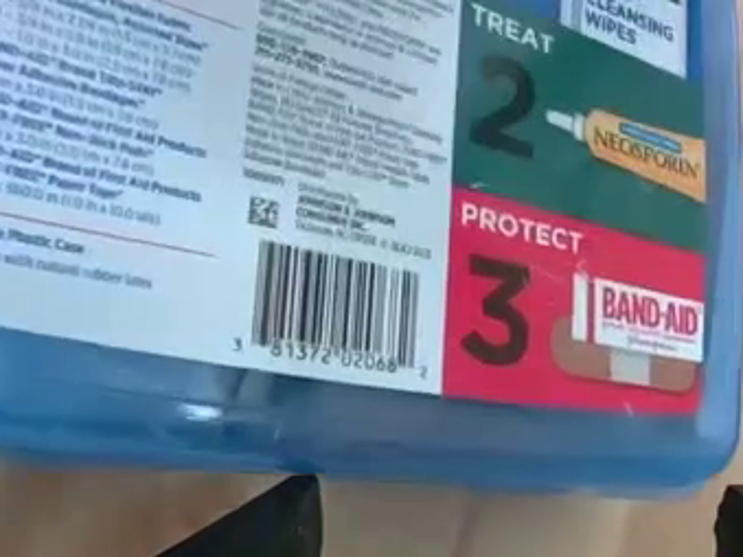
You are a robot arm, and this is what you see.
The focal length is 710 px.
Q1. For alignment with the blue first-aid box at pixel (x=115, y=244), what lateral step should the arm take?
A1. Left by 0.05 m

